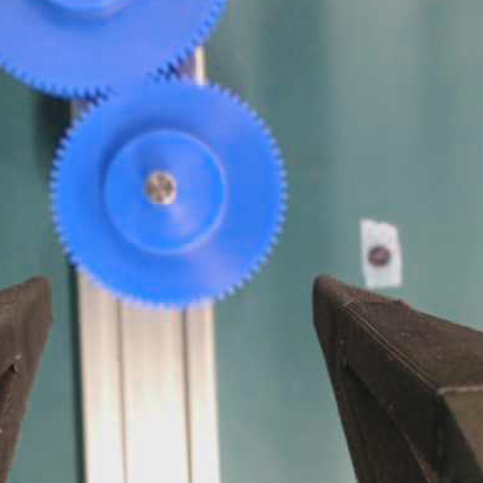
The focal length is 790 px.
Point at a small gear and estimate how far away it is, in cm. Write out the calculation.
Position in the image: (168, 176)
Opposite edges: (52, 193), (284, 193)
Span in pixels = 284 - 52 = 232 px
True span ≈ 10.0 cm
Distance = focal length × true span / span in pixels = 790 × 10.0 / 232 = 34.1 cm
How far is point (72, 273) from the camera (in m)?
0.393
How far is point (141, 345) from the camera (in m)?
0.373
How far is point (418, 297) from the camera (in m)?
0.388
